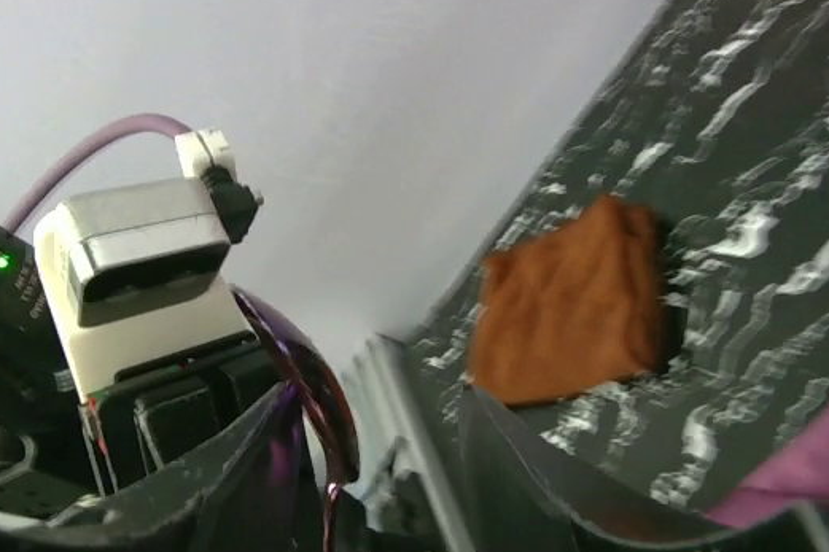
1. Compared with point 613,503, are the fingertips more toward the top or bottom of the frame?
The fingertips are nearer the top of the frame than point 613,503.
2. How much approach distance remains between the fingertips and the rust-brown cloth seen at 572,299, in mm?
Roughly 243 millimetres ahead of the tips.
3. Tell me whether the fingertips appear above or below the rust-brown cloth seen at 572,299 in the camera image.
In the camera image, the fingertips are below the rust-brown cloth seen at 572,299.
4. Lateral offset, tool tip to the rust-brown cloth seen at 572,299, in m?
Just about 0.152 metres to the right.
